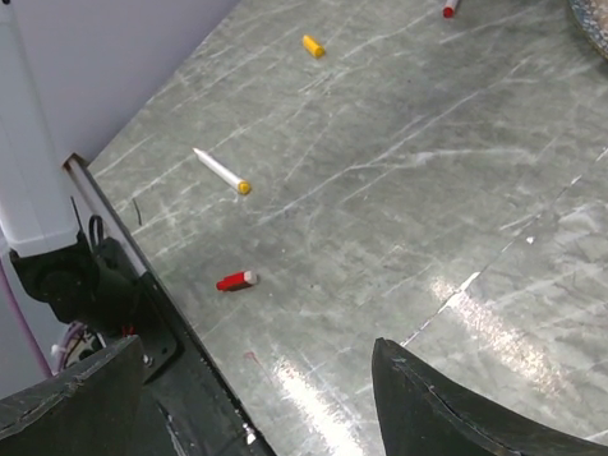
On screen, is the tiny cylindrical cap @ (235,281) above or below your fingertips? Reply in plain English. The tiny cylindrical cap @ (235,281) appears above the fingertips in the picture.
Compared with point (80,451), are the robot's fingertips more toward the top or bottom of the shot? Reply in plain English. The robot's fingertips are closer to the top edge than point (80,451).
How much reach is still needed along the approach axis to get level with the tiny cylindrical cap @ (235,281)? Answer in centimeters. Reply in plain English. Depth-wise, along the approach, the tiny cylindrical cap @ (235,281) lies in front of the fingers by 22.7 centimeters.
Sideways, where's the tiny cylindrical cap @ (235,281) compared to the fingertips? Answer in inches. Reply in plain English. The lateral offset of the tiny cylindrical cap @ (235,281) from the gripper fingertips is 1.2 inches to the left.
